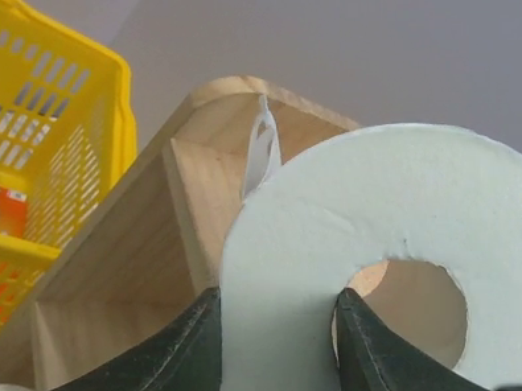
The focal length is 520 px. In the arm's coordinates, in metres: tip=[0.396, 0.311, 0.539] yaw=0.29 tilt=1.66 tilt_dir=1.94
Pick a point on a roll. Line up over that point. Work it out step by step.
Roll: pixel (431, 193)
Where the gripper would land: (279, 301)
Error right in the picture ≈ 0.009 m
Error up in the picture ≈ 0.010 m
Picture right, in the arm's axes = (cos(yaw), sin(yaw)) = (cos(0.29), sin(0.29)) = (0.958, 0.286)
Picture up, in the arm's axes = (-sin(yaw), cos(yaw)) = (-0.286, 0.958)
Move = error right * picture right + error up * picture up = 0.009 * (0.958, 0.286) + 0.010 * (-0.286, 0.958) = (0.006, 0.012) m
New position = tip + move = (0.396, 0.311) + (0.006, 0.012) = (0.402, 0.323) m
Length of the move = sqrt(0.006^2 + 0.012^2) = 0.013 m
Lined up to begin with (within 0.02 m)? 0.013 < 0.02, so yes
